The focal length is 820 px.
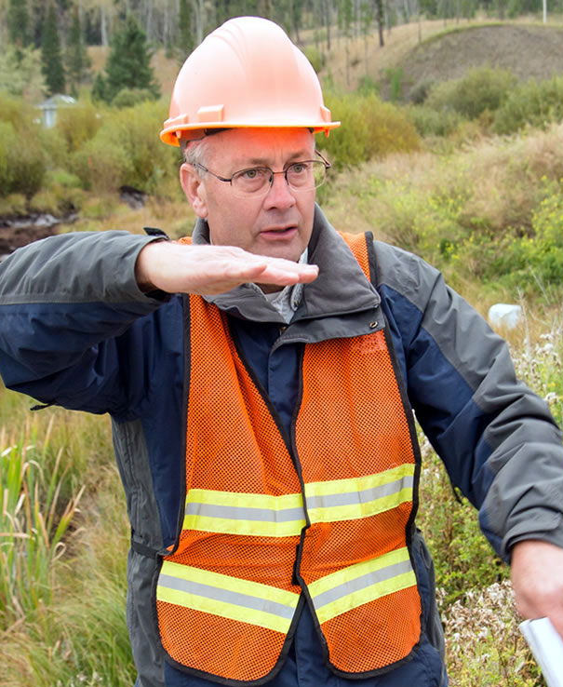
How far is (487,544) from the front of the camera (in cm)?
314

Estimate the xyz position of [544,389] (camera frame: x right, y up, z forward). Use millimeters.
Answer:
(1102, -193, 3408)

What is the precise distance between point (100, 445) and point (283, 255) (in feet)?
15.5

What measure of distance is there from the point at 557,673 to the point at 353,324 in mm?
771

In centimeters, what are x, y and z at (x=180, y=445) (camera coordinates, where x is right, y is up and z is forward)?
(-21, -21, 172)

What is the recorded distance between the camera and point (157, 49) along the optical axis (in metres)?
77.3

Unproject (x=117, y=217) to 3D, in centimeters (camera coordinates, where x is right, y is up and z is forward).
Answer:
(-490, 377, 2462)

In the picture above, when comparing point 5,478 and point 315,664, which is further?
point 5,478

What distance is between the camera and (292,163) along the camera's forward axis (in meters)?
1.86

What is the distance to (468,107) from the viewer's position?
2718 cm

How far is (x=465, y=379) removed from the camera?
172cm

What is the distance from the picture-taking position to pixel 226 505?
1.71 metres

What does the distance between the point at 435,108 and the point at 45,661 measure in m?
27.6

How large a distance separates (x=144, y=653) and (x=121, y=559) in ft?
7.37

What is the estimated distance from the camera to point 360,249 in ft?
6.18

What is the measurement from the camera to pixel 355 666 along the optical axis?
1681 mm

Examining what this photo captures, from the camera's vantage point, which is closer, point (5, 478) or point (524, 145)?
point (5, 478)

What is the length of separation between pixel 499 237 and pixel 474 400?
28.7ft

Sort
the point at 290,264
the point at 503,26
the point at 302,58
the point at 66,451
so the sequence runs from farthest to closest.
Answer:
the point at 503,26 → the point at 66,451 → the point at 302,58 → the point at 290,264

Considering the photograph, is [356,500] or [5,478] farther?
[5,478]

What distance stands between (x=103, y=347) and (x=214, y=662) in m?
0.69

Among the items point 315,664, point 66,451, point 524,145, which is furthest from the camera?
point 524,145

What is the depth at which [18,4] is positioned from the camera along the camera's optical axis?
250 feet
